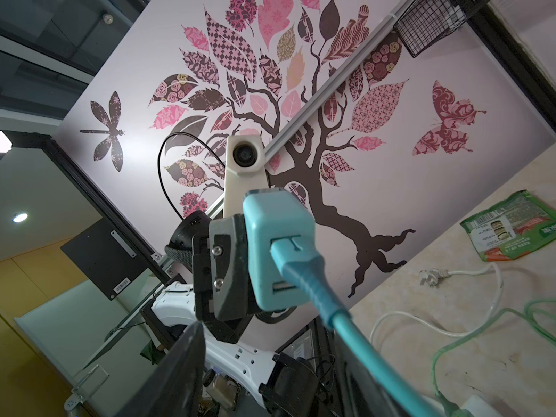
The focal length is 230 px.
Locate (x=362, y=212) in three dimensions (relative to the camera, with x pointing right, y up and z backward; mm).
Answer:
(234, -8, -665)

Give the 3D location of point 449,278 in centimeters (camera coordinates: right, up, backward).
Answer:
(33.6, -12.8, -47.9)

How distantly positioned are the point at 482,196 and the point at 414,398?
77.0cm

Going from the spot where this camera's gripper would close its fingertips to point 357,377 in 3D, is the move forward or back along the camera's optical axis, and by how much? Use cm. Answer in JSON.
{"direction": "back", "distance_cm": 2.2}

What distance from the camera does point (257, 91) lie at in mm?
621

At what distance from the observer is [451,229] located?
0.574m

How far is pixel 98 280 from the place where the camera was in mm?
765

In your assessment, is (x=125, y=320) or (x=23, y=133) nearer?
(x=23, y=133)

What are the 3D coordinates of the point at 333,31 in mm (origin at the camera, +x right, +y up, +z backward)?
(140, 423, -584)

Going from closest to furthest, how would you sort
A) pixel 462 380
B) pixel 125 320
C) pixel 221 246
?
pixel 221 246 → pixel 462 380 → pixel 125 320

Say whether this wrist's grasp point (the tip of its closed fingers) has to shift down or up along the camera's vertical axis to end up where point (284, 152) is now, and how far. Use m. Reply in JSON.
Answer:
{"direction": "up", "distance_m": 0.195}

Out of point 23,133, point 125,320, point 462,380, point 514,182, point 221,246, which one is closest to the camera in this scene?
point 221,246

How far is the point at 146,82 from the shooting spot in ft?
2.083

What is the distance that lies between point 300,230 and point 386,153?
2.063ft

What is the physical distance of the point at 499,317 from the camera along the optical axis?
368 mm

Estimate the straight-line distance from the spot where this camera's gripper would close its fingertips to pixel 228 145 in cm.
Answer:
14.8

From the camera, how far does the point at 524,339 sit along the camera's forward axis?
0.329 meters

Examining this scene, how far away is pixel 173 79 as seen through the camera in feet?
2.064

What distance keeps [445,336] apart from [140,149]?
81.7 centimetres

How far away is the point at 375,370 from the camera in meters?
0.060

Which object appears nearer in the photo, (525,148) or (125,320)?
(525,148)

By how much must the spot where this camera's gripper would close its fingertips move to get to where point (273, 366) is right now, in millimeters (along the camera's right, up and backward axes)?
(-4, -196, -300)

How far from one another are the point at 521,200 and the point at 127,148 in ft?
3.134

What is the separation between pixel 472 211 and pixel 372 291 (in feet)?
0.960

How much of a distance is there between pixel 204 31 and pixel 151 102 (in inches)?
9.26

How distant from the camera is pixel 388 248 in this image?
0.677 metres
